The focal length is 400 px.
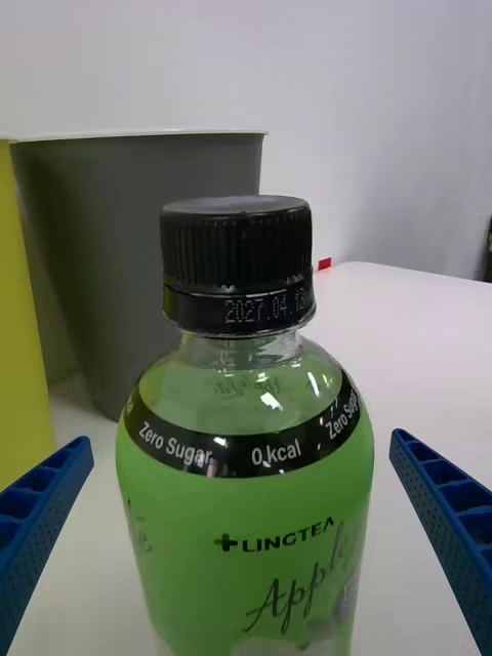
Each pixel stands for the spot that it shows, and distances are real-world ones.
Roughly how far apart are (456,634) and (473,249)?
4.617 ft

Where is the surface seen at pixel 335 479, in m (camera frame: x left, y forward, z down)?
(-0.018, 0.078, 0.029)

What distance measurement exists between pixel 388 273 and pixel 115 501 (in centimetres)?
63.0

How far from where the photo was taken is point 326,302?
610 mm

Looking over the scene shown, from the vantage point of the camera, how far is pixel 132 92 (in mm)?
412

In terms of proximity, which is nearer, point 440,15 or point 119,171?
point 119,171

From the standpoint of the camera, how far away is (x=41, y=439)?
256mm

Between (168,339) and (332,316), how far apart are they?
310mm

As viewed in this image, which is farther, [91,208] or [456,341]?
[456,341]

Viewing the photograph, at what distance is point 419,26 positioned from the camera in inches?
30.67

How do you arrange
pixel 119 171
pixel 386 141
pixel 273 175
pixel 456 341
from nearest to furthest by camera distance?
1. pixel 119 171
2. pixel 456 341
3. pixel 273 175
4. pixel 386 141

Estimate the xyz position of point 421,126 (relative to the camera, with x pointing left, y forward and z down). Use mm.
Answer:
(-395, 890, -454)

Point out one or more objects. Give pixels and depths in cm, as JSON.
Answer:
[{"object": "PET bottle", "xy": [244, 452], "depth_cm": 7.4}]

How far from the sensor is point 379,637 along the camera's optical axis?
7.60 inches

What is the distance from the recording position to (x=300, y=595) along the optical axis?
8.4 centimetres

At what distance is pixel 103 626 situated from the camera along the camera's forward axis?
0.660ft

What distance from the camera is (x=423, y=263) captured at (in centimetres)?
109.1

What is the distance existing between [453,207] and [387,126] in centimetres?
47.0
